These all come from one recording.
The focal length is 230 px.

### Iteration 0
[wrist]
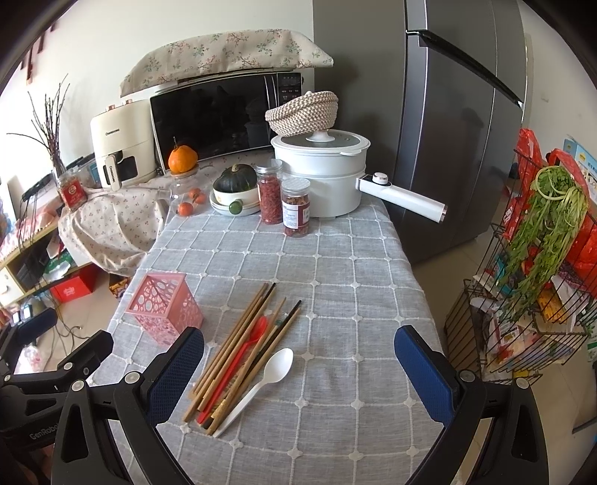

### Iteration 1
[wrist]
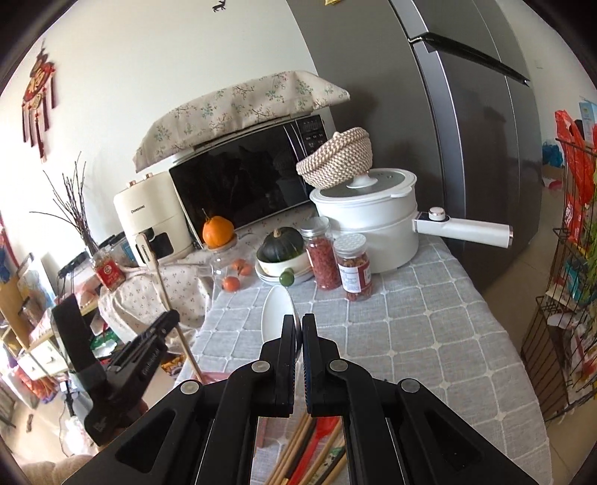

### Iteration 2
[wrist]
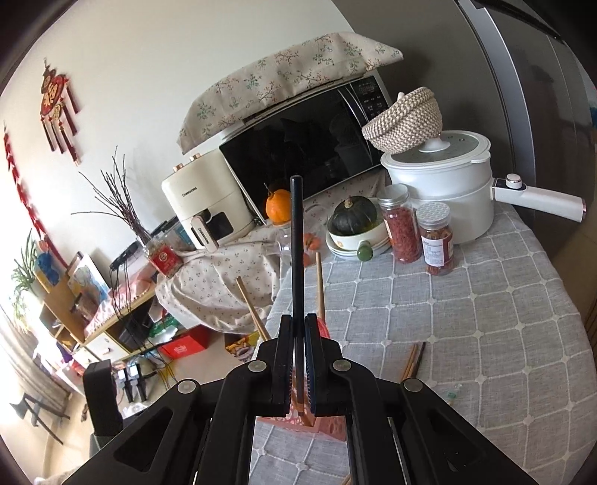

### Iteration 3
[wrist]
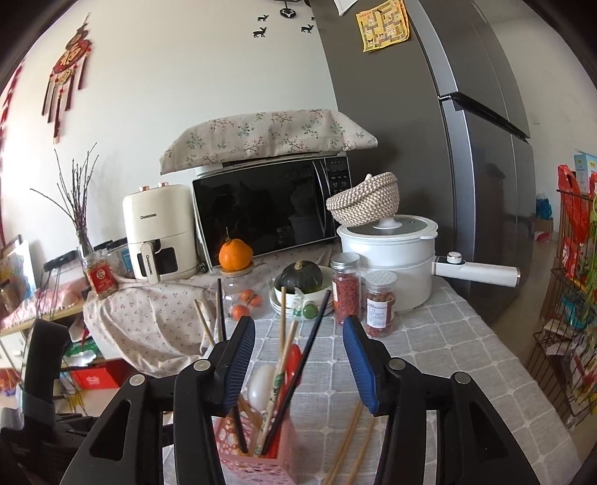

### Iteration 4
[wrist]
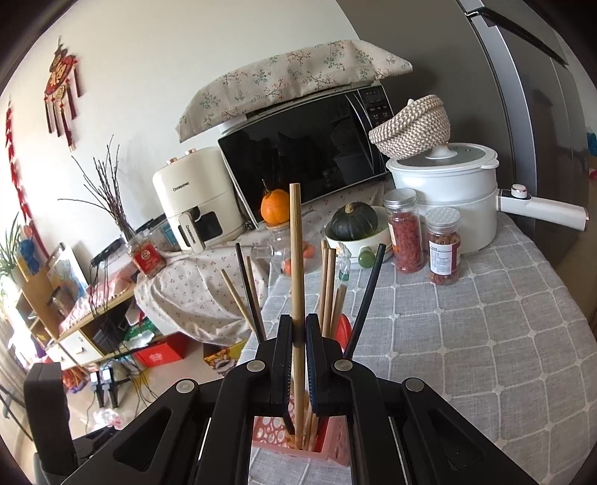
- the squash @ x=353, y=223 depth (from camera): 44 cm
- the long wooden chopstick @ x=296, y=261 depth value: 12 cm
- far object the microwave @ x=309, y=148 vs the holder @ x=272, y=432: the microwave
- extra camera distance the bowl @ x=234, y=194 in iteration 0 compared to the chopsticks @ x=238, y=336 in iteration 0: 18 cm
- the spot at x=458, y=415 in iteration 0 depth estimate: 5 cm
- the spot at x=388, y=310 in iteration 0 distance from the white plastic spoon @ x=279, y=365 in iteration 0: 20 cm
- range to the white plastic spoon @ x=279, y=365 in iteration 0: 28 cm
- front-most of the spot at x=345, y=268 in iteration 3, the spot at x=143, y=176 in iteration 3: the spot at x=345, y=268 in iteration 3
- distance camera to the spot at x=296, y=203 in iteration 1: 66 cm
